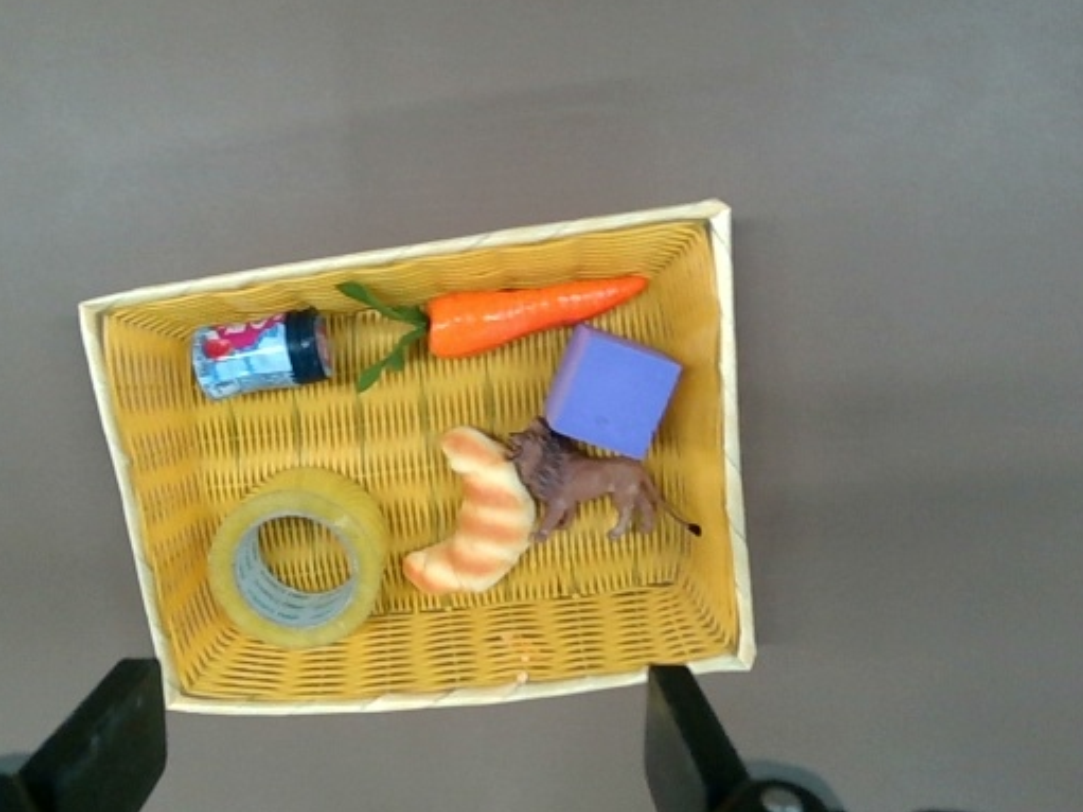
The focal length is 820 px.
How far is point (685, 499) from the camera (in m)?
0.542
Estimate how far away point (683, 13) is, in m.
0.509
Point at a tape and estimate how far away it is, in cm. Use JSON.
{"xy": [289, 615], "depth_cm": 55.5}
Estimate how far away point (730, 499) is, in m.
0.492
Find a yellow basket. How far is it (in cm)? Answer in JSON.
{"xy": [592, 609], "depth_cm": 55.9}
